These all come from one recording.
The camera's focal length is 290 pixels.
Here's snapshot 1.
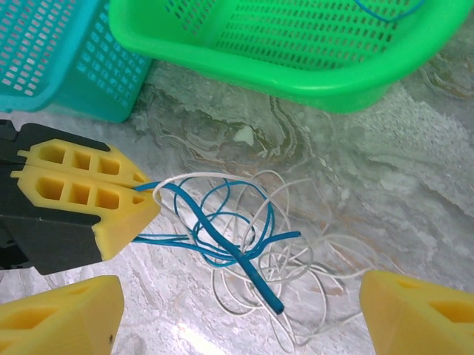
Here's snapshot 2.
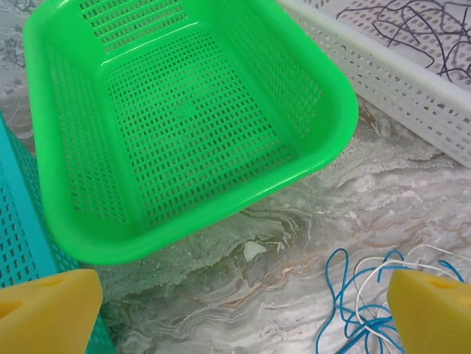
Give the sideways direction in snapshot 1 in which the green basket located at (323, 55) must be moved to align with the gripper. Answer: Left
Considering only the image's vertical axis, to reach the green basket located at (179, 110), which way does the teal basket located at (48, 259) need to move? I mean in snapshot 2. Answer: Up
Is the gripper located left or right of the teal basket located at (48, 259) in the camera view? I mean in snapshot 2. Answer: Right
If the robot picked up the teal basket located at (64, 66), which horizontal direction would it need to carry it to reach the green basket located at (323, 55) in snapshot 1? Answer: Right
